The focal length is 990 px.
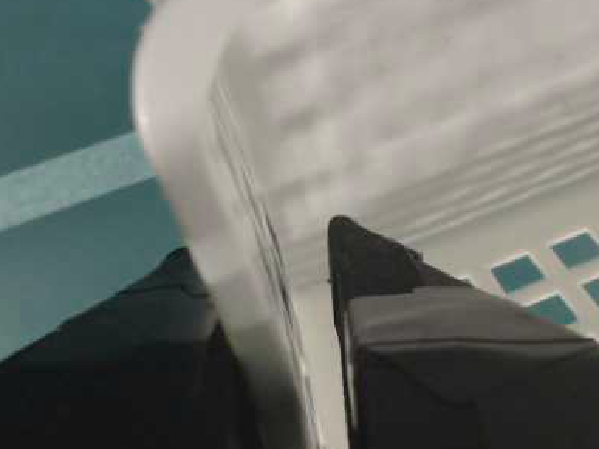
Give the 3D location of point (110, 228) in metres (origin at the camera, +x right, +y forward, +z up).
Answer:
(-0.044, 0.229, -0.001)

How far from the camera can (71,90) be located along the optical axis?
0.21 metres

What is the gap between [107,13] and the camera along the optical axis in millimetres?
202

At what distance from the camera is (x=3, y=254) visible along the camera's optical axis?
225mm

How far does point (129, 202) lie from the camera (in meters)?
0.23

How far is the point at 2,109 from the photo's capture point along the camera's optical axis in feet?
0.68

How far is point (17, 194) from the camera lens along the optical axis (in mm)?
218

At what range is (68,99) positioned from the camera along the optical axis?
0.21m

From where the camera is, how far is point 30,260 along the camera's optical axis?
0.23 m

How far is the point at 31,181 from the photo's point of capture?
0.22 meters
